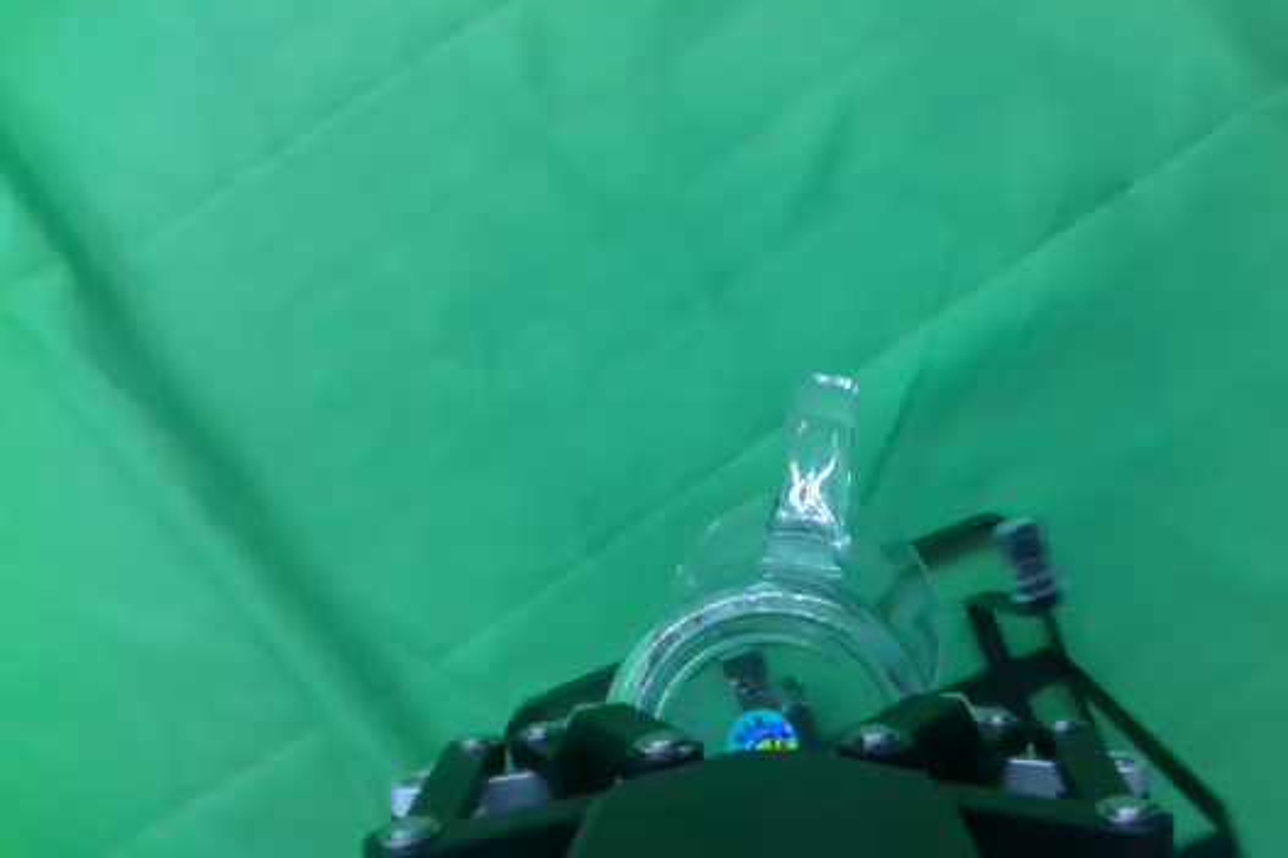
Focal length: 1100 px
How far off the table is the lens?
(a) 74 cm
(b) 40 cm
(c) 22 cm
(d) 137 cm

(b) 40 cm

